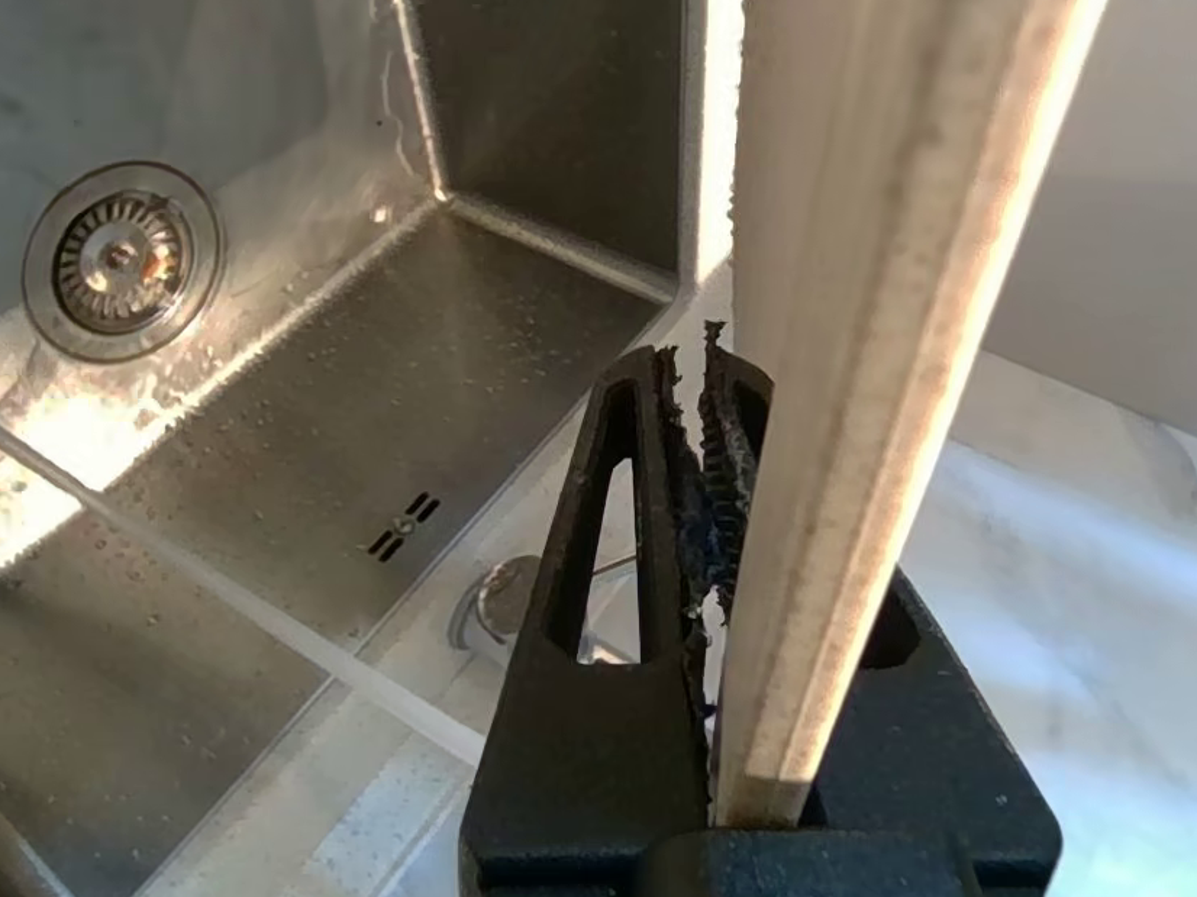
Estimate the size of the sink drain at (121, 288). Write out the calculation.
Actual span ~ 11.2 cm
Edges: (121, 164), (121, 360)
Span in pixels = 360 - 164 = 196 px
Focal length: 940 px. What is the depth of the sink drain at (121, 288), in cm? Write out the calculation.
Depth = focal length * actual span / span in pixels = 940 * 11.2 / 196 = 53.7 cm
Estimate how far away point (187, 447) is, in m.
0.572
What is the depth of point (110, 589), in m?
0.515
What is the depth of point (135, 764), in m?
0.463
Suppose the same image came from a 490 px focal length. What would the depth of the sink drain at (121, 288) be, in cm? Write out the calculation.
Depth = focal length * actual span / span in pixels = 490 * 11.2 / 196 = 28.0 cm
